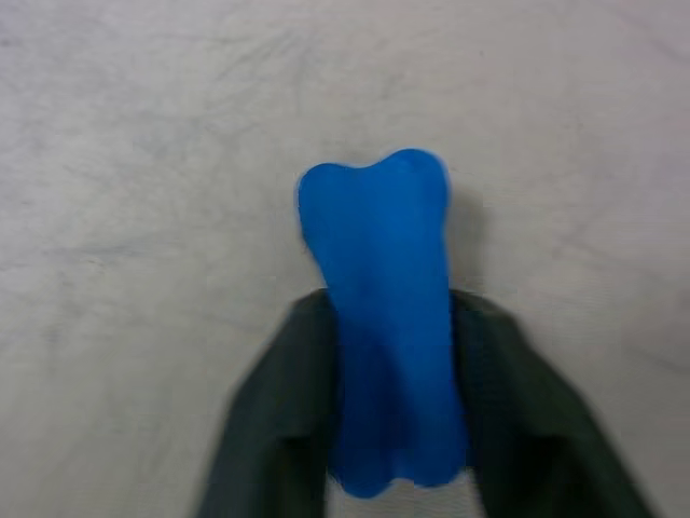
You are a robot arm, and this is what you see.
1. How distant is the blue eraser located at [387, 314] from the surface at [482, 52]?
9 centimeters.
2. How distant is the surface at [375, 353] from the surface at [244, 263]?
5 centimeters.
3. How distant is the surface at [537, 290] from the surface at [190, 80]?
12 centimeters.
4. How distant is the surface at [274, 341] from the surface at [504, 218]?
7 centimeters.
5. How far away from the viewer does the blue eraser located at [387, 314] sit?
9 centimeters.
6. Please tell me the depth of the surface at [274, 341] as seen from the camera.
8 centimeters.
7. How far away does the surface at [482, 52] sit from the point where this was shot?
13 centimeters.
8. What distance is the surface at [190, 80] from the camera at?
13 centimeters.
